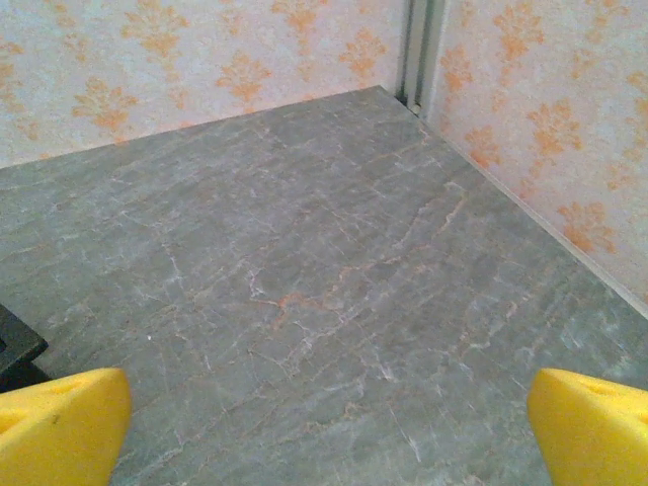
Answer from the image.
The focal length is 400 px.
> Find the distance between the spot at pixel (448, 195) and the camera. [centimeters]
34
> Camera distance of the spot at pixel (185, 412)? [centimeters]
22
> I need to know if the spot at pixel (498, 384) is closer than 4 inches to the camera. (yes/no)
No.
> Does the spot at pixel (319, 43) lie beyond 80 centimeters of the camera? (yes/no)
No.
